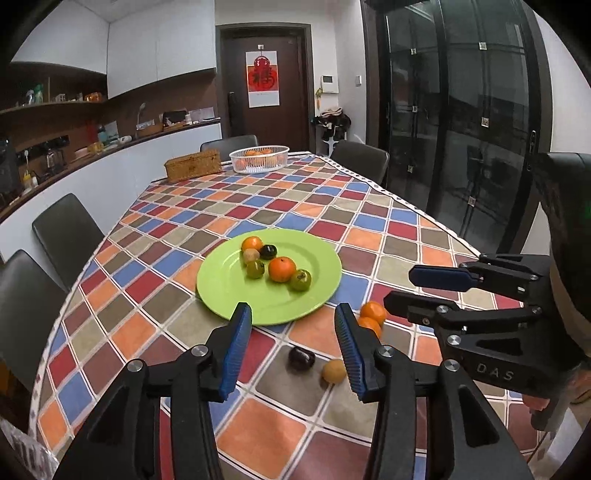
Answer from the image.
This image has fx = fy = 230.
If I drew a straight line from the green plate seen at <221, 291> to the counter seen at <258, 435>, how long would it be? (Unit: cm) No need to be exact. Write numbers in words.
Twenty centimetres.
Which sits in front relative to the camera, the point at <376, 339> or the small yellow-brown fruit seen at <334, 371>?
The point at <376, 339>.
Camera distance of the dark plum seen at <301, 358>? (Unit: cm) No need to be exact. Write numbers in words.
Twenty-one centimetres.
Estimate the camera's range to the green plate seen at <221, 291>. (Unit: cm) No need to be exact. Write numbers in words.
Thirty-one centimetres.
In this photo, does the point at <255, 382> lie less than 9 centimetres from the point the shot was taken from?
No.
